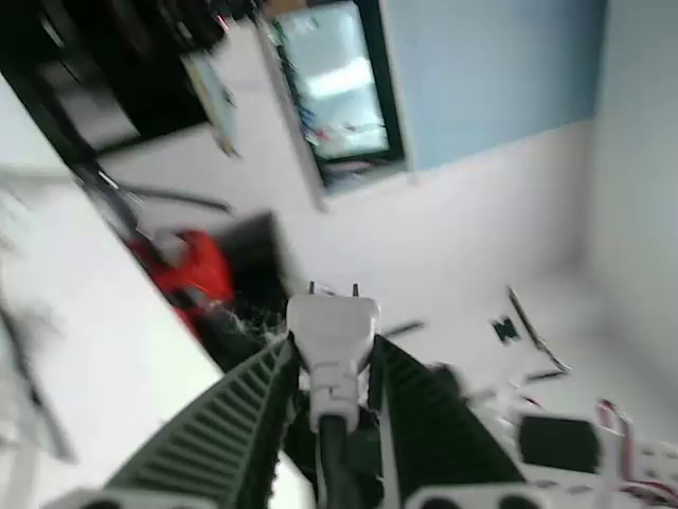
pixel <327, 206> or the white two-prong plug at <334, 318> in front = The white two-prong plug at <334, 318>
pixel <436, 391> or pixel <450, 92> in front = Pixel <436, 391>
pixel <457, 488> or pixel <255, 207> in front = Pixel <457, 488>
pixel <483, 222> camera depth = 2.25m
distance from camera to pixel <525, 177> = 2.13m
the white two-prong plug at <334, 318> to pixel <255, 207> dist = 1.91m
